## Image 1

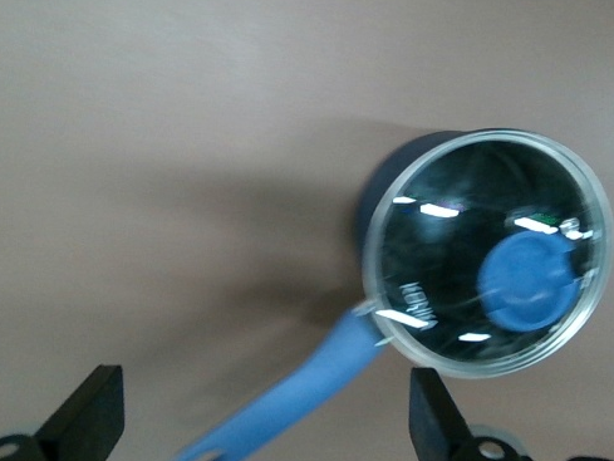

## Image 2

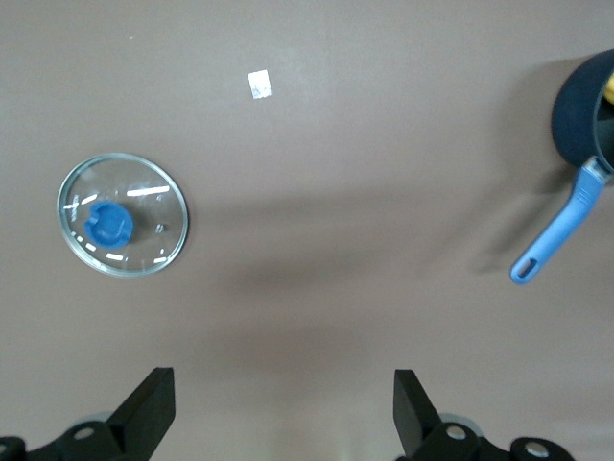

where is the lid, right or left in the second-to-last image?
right
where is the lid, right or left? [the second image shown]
left
